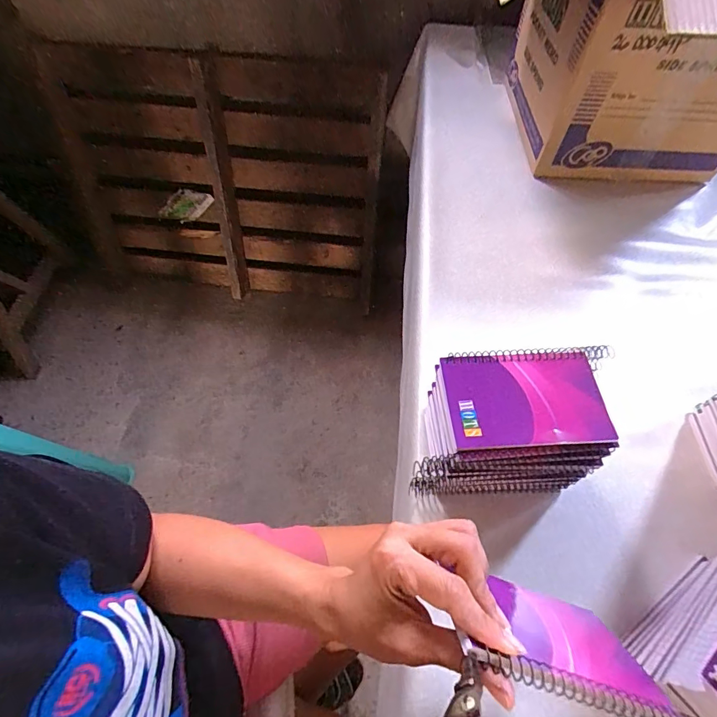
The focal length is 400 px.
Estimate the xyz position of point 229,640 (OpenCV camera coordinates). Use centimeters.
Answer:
(-13.8, 30.1, 43.1)

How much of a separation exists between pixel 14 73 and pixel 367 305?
3.839 feet

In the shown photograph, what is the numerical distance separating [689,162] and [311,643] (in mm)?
849

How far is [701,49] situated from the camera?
0.488 m

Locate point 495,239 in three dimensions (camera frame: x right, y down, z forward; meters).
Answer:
(0.197, -0.171, 0.580)

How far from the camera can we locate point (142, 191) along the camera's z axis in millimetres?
1301

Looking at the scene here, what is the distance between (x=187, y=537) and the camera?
1.064ft

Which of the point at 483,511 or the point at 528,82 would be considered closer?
the point at 483,511

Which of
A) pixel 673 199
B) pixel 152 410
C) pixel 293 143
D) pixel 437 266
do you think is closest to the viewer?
pixel 437 266

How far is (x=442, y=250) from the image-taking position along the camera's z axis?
0.561 metres

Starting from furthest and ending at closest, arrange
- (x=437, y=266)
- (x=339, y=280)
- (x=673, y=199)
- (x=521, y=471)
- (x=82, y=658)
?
(x=339, y=280) → (x=673, y=199) → (x=437, y=266) → (x=521, y=471) → (x=82, y=658)

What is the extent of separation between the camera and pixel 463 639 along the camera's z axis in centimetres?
21.5

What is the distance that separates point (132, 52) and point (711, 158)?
51.32 inches

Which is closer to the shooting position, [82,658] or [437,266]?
[82,658]

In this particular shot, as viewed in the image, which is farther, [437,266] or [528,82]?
[528,82]

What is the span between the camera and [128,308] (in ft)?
4.612

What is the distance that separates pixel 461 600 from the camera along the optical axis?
8.52 inches

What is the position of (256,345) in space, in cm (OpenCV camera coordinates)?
(-34.9, -4.4, 137.8)

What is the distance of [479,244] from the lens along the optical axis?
1.882 ft

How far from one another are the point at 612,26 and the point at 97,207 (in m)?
1.451

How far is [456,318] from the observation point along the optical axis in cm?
51.0

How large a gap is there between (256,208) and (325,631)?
4.111 ft

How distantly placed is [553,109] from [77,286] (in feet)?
4.846
